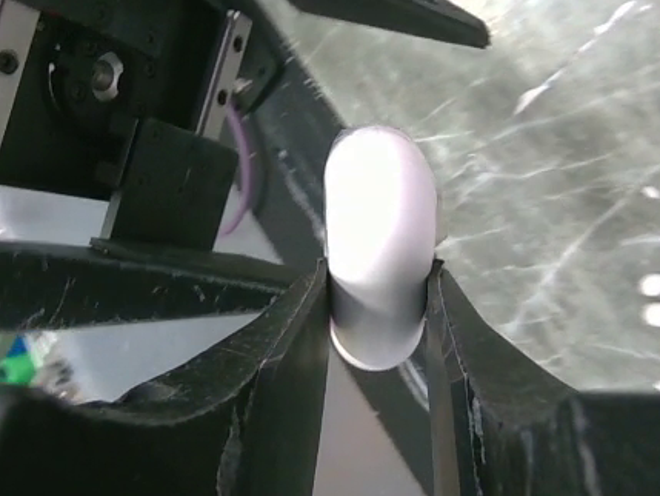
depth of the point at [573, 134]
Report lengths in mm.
Approx. 326 mm

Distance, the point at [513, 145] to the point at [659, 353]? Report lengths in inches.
Approx. 5.6 in

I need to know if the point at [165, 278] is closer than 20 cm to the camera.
Yes

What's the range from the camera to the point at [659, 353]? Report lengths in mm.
Approx. 314 mm

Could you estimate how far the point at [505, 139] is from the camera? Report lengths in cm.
Approx. 35.4 cm

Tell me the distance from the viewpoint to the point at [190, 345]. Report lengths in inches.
Approx. 23.3 in

